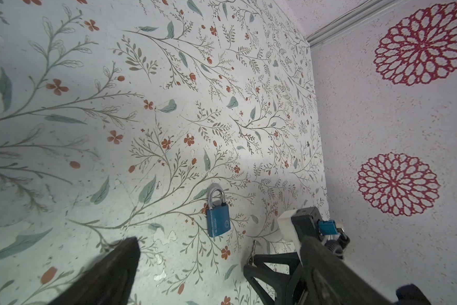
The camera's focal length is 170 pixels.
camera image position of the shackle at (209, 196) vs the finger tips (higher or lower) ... higher
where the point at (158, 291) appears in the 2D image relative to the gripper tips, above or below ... below
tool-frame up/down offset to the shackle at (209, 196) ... down: 8.5 centimetres
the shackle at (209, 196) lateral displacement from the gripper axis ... left: 1.3 centimetres
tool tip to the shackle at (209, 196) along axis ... 13.4 centimetres
